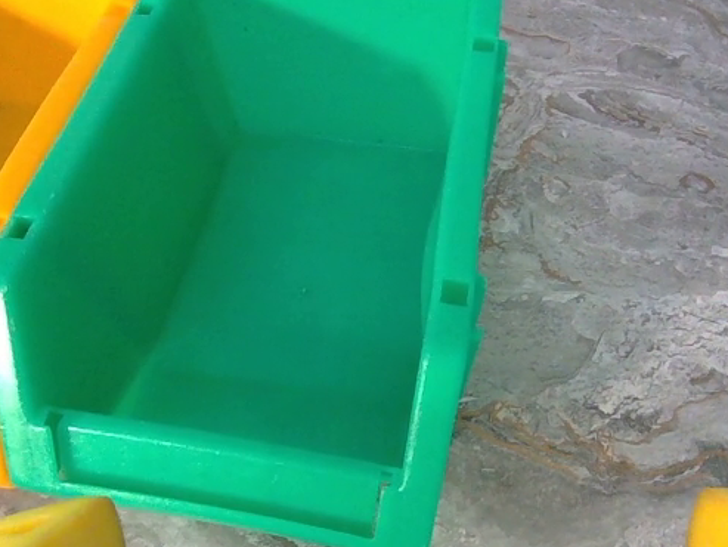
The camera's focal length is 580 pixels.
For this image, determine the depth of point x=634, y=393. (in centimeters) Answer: About 19.8 centimeters
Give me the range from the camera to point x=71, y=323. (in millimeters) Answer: About 168 millimeters
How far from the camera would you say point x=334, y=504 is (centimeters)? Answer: About 15.2 centimeters
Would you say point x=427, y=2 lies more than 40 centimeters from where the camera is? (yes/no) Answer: No
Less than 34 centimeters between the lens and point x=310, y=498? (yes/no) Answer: Yes
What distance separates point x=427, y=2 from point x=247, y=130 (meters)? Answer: About 0.104 meters
